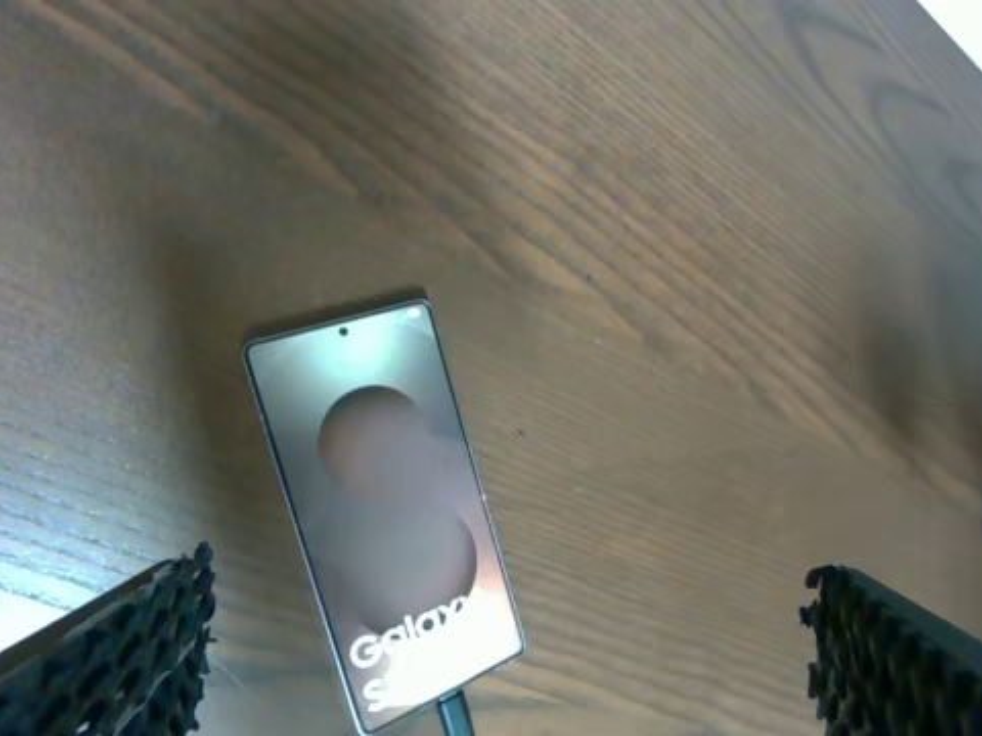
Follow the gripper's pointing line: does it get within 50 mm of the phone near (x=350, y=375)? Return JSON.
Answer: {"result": false}
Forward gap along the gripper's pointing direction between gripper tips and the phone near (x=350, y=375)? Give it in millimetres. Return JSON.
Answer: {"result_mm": 165}
